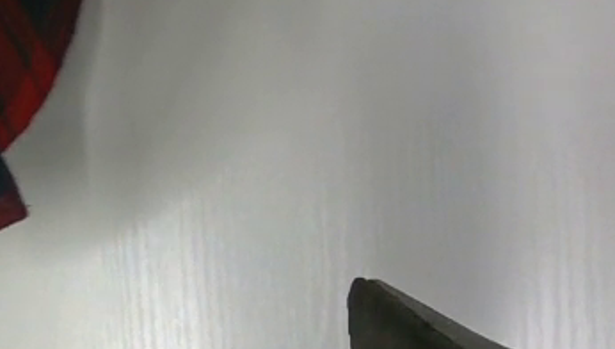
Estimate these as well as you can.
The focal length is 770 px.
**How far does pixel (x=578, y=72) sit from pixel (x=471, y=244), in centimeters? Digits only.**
6.7

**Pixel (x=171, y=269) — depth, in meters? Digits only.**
0.302

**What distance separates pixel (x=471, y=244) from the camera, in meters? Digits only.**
0.284

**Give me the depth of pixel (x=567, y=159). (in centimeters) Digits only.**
28.2

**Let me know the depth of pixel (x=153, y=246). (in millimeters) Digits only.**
304

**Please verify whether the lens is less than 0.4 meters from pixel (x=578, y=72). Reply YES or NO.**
YES

